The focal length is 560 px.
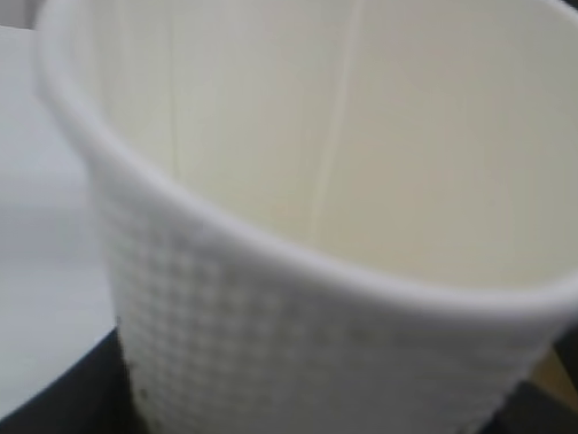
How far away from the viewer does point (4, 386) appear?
0.211 metres

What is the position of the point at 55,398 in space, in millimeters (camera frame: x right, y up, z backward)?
(-30, -23, -72)

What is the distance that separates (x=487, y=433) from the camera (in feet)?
0.240

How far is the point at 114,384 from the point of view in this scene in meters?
0.077

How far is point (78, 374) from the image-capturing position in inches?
3.06

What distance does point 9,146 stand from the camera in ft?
1.096

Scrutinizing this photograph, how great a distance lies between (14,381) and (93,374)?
0.530ft

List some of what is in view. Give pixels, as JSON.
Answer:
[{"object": "paper cup", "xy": [345, 293]}]

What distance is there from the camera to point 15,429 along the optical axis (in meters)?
0.066

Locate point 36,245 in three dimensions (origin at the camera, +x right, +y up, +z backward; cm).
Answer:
(-12.4, -1.4, -27.5)

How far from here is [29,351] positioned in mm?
226

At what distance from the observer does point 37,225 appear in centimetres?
28.6
